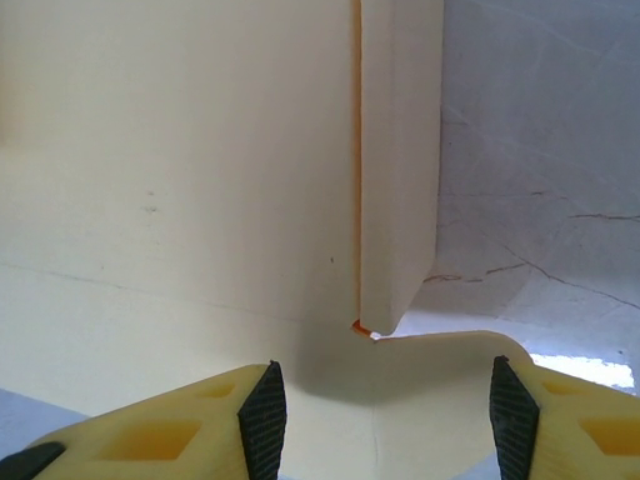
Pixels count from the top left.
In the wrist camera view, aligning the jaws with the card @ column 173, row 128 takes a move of 1.7 inches left and 1.7 inches up.
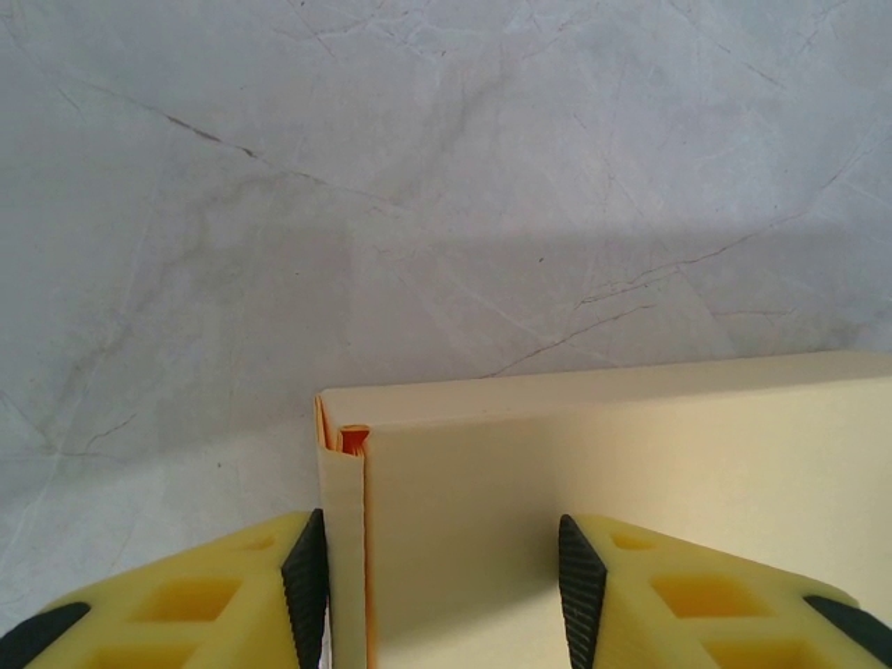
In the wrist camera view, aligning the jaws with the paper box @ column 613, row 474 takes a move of 1.2 inches right and 0.2 inches up.
